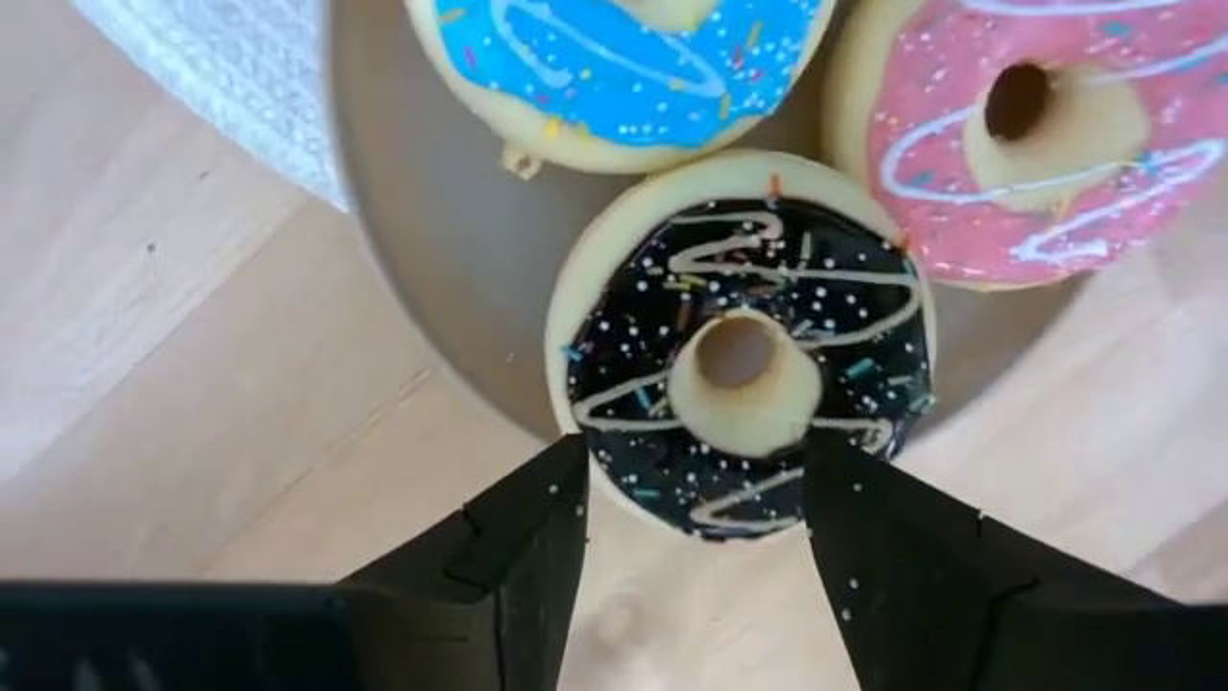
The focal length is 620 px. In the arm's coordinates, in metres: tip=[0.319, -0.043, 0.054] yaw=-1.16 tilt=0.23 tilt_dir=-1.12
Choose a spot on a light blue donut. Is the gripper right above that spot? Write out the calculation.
Light blue donut: pixel (655, 87)
Spot straight below the gripper: (650, 417)
Error right in the image ≈ 0.001 m
Error up in the image ≈ 0.063 m
Image right, in the arm's axes = (cos(yaw), sin(yaw)) = (cos(-1.16), sin(-1.16)) = (0.399, -0.917)
Image up, in the arm's axes = (-sin(yaw), cos(yaw)) = (0.917, 0.399)
Move = error right · image right + error up · image up = 0.001 · (0.399, -0.917) + 0.063 · (0.917, 0.399) = (0.058, 0.024) m
Target = tip + move = (0.319, -0.043) + (0.058, 0.024) = (0.377, -0.019) m
Length of the move = √(0.058² + 0.024²) = 0.063 m
Lined up (within 0.02 m)? 0.063 ≥ 0.02, so no
